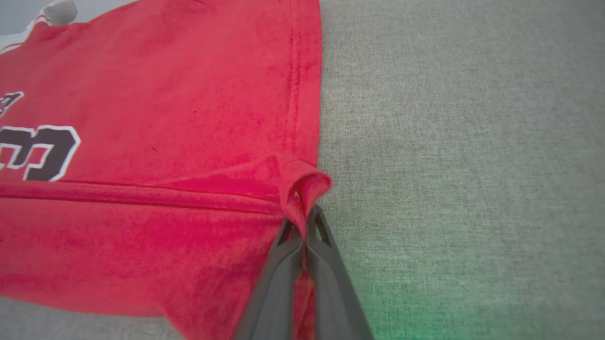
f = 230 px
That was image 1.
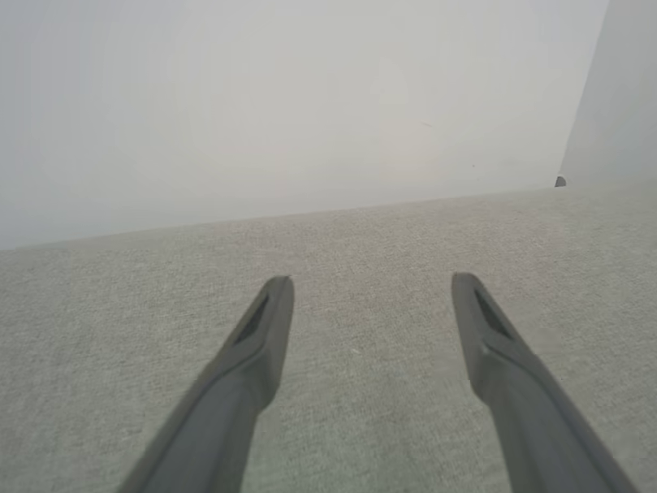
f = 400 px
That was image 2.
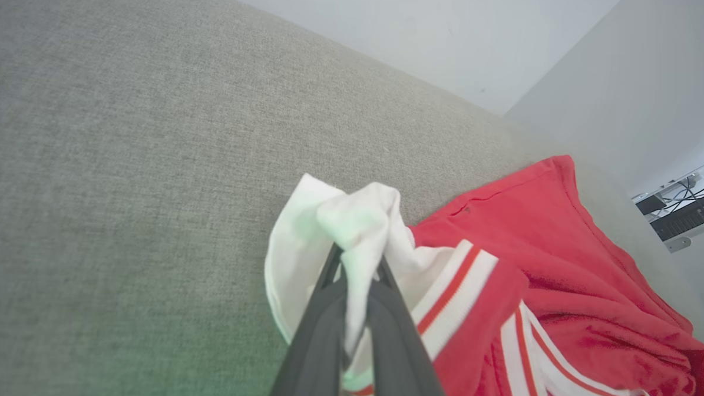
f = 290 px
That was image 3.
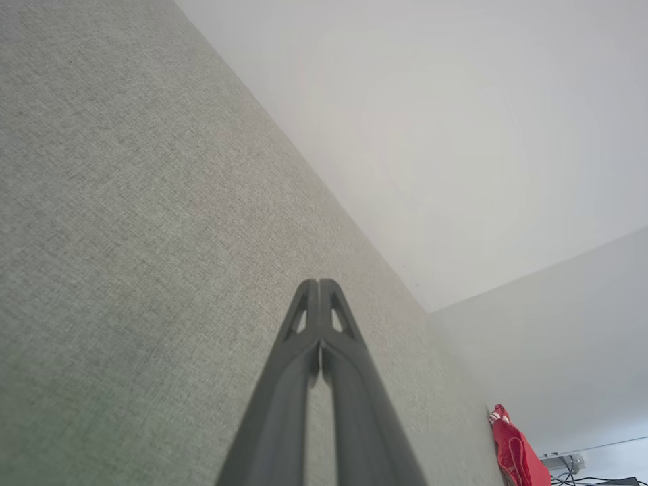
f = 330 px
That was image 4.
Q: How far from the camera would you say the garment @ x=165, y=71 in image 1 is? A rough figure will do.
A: Around 0.15 m.
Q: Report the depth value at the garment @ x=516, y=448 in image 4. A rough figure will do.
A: 0.48 m from the camera.
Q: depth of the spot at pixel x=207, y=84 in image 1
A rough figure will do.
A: 0.14 m from the camera.
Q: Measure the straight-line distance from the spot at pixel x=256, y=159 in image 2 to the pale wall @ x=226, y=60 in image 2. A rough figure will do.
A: Estimated: 0.12 m.
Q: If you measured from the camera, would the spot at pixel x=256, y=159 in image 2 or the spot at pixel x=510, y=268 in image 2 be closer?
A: The closer one is the spot at pixel x=510, y=268 in image 2.
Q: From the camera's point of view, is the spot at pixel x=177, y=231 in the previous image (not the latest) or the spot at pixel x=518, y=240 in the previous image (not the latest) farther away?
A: The spot at pixel x=518, y=240 in the previous image (not the latest) is farther.
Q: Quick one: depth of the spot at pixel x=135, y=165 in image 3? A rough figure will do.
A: Its depth is about 0.13 m.
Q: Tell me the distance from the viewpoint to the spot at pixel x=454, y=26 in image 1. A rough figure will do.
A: Approximately 0.16 m.
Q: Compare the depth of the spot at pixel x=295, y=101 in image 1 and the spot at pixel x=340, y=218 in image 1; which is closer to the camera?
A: The spot at pixel x=340, y=218 in image 1 is nearer the lens.
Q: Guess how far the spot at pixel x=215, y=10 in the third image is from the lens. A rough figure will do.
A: The camera is 0.24 m from the spot at pixel x=215, y=10 in the third image.
